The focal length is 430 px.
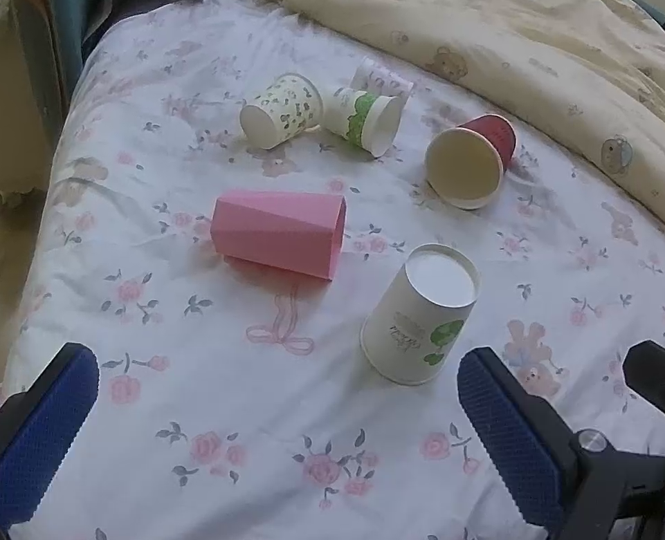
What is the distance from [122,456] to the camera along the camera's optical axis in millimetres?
208

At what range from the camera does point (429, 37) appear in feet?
1.929

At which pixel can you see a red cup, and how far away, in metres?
(472, 161), 0.405 metres

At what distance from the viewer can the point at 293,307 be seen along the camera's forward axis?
320 millimetres

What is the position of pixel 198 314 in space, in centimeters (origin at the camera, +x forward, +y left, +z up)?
(29.6, 9.6, -3.3)

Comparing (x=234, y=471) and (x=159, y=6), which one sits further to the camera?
(x=159, y=6)

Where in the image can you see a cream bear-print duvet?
(586, 61)

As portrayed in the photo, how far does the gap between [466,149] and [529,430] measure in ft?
1.207

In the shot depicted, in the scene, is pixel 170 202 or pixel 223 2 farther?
pixel 223 2

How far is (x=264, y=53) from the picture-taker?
1.881 feet

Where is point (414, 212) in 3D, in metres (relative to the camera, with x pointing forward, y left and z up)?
(0.417, -0.082, 0.056)

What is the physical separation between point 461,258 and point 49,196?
37.2 cm

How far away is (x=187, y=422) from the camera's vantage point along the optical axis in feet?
0.783

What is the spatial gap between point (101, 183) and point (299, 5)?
0.588m

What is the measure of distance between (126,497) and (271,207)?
0.220 m

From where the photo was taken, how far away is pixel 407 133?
51.4cm

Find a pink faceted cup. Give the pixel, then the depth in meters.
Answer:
[279, 234], 0.303 meters

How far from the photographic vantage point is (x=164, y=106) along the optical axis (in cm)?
45.0

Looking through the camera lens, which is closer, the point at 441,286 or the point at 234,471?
the point at 234,471

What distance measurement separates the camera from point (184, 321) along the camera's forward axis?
0.289 metres

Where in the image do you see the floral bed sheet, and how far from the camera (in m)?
[275,462], 0.237 m
